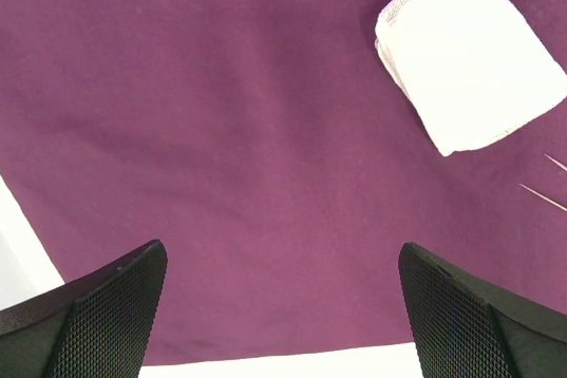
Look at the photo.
[INFO] the cloth @ 457,46 separation from fingertips: 4.0 inches
